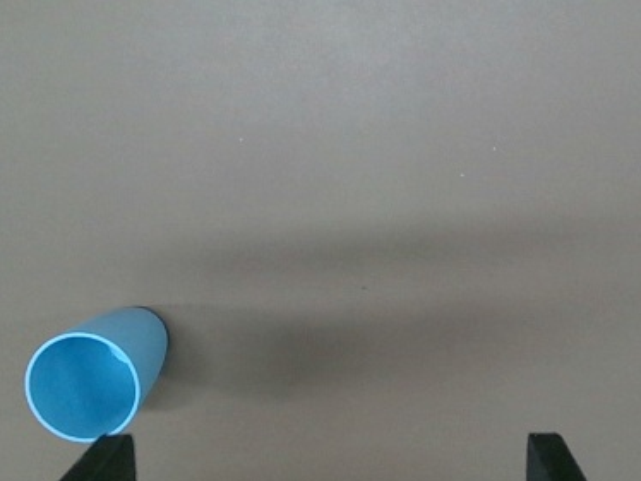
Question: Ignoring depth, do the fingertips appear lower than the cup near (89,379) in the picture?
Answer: Yes.

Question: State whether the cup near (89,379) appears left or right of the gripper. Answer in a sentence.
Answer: In the photo, the cup near (89,379) is found to the left of the gripper.

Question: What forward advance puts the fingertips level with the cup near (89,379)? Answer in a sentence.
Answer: The forward distance from the fingertips along the gripper's axis to the cup near (89,379) is 13.5 inches.

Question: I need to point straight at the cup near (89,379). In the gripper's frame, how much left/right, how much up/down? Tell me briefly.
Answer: You'd move 8.4 inches left and 4.3 inches down.

